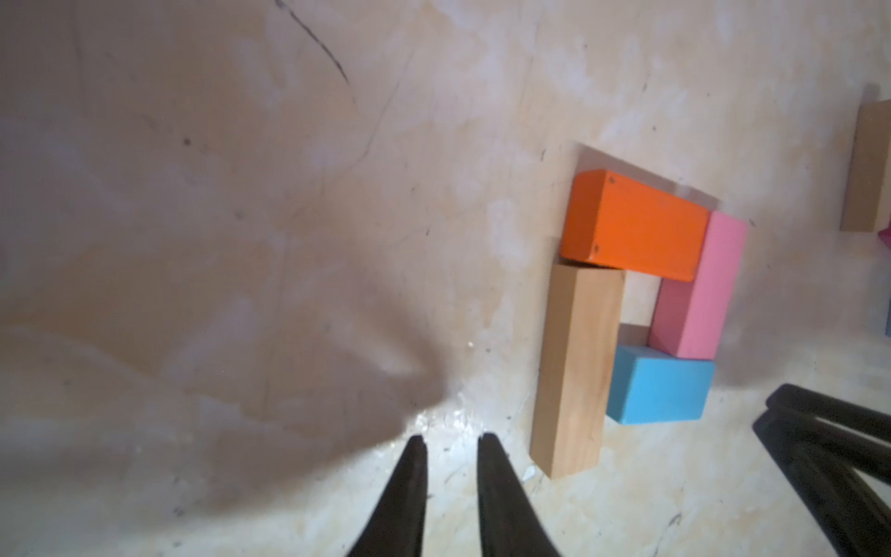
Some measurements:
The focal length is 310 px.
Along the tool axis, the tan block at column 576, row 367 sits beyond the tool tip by 2.5 cm.
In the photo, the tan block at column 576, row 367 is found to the right of the gripper.
